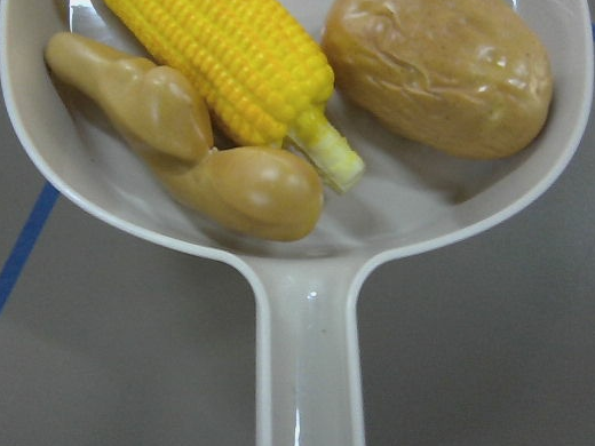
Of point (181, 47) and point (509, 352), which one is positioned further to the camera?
point (509, 352)

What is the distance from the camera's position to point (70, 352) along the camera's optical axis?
0.930 ft

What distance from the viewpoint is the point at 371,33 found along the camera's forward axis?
0.205m

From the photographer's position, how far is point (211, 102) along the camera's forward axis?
213mm

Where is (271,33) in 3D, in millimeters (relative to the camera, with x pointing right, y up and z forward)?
(-10, 74, 208)

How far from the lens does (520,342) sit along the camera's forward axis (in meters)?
0.293

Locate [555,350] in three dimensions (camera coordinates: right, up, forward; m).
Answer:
(0.140, -0.069, 0.294)

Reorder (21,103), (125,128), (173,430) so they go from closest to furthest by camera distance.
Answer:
(21,103) → (125,128) → (173,430)

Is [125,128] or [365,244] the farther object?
[365,244]

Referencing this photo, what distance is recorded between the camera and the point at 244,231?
8.01 inches

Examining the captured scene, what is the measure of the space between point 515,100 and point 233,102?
10.6 cm

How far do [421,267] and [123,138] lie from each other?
170mm

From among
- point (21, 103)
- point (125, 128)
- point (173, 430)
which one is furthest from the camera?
point (173, 430)

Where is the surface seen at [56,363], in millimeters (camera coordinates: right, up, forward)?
(-131, -76, 283)

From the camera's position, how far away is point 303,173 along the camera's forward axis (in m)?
0.196

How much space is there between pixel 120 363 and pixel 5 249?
0.299 feet

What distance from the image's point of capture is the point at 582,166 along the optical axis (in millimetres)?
306

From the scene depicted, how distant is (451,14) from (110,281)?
8.40 inches

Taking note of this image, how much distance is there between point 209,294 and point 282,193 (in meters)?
0.119

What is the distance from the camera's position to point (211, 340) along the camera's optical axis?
28.7cm

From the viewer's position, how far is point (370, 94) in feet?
0.704

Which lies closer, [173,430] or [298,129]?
[298,129]

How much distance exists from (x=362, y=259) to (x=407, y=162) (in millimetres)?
80
